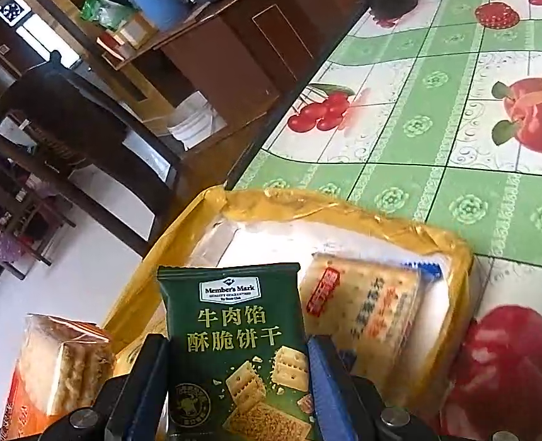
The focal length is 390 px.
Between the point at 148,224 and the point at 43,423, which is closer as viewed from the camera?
the point at 43,423

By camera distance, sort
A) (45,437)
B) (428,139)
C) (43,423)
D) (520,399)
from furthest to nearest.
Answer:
(428,139)
(520,399)
(43,423)
(45,437)

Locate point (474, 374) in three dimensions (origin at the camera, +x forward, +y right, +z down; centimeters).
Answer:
(14.2, 9.0, 6.4)

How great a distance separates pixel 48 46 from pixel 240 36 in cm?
304.9

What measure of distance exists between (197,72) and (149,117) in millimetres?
706

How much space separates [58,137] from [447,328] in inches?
35.36

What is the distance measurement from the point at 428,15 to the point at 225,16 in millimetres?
1019

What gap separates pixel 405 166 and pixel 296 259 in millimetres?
94

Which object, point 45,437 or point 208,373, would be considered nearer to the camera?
point 45,437

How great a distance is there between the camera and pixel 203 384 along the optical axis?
0.107 meters

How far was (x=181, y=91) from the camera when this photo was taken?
6.477 ft

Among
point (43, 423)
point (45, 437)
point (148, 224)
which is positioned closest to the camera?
point (45, 437)

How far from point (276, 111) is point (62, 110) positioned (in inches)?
27.95

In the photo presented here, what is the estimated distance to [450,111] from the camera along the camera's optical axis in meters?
0.248

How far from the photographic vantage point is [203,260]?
0.267 meters

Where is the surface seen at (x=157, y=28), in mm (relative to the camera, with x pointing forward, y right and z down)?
(1484, -472, -838)

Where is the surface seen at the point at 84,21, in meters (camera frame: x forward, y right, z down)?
(1.592, -0.898, -1.015)

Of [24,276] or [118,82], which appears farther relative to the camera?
[24,276]

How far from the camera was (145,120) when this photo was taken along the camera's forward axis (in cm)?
211.7

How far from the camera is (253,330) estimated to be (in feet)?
0.393

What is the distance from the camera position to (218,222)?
267 mm

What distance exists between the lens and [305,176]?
29.3 cm

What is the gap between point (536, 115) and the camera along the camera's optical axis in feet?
0.660
